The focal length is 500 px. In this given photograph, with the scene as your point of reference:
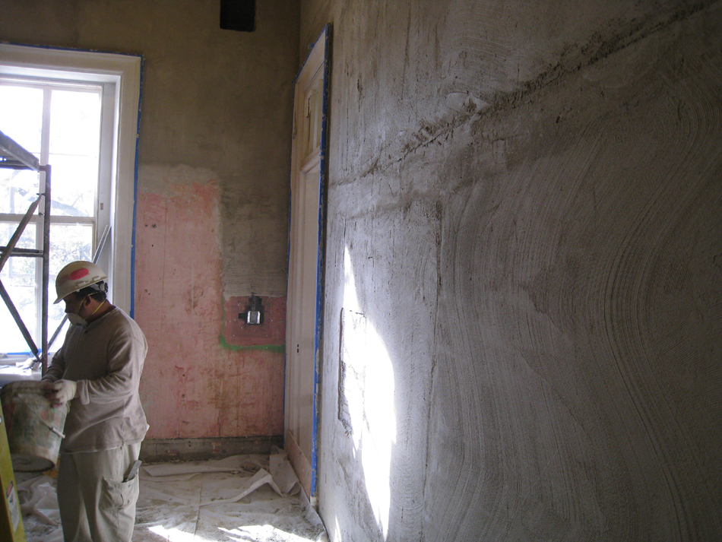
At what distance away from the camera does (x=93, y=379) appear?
2316mm

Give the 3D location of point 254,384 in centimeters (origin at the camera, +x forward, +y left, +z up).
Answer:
(399, 86, -91)

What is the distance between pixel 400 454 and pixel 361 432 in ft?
1.51

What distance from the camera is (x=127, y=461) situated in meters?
2.44

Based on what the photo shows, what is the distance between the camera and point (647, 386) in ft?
2.43

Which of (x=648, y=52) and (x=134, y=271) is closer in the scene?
(x=648, y=52)

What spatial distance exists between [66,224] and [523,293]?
12.6 feet

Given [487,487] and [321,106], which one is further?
[321,106]

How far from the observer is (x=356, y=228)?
2258mm

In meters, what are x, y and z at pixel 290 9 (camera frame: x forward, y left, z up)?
(3.95, 0.56, 2.07)

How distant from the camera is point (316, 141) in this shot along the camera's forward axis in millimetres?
3275

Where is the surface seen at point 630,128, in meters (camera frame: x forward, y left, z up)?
(0.78, -0.42, 0.22)

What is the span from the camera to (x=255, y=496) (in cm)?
330

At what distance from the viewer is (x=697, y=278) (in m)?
0.68

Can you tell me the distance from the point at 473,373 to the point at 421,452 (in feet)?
1.37

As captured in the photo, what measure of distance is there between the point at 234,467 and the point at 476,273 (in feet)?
10.4

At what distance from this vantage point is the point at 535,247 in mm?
994

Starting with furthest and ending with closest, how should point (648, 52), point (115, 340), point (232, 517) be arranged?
point (232, 517) > point (115, 340) > point (648, 52)

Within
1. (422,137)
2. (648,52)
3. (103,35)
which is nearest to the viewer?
(648,52)

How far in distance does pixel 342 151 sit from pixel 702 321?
207 centimetres

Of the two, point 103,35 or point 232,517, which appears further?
point 103,35

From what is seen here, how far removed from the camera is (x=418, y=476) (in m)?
1.52

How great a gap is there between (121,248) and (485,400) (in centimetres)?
329
